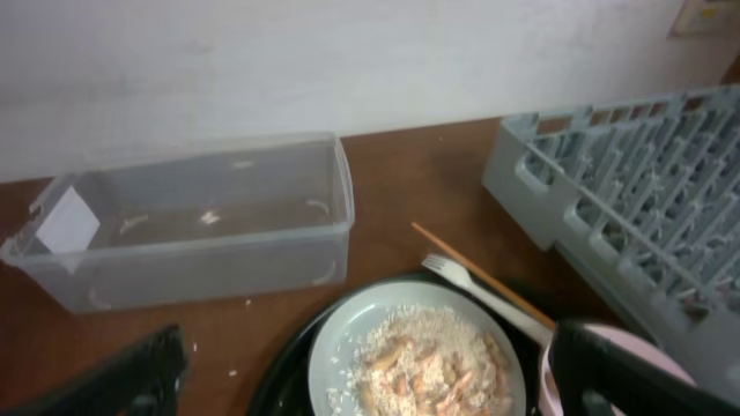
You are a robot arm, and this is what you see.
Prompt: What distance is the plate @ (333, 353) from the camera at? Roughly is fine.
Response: 339 mm.

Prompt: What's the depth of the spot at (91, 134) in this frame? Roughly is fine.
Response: 553 mm.

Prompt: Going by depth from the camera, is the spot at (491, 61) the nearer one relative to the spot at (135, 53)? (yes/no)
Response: No.

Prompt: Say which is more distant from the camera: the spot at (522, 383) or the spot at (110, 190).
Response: The spot at (110, 190).

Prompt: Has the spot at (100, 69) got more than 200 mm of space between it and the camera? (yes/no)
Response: Yes.

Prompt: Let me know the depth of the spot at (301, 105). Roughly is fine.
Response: 618 mm.

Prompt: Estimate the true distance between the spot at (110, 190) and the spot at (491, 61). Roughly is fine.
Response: 625 mm.

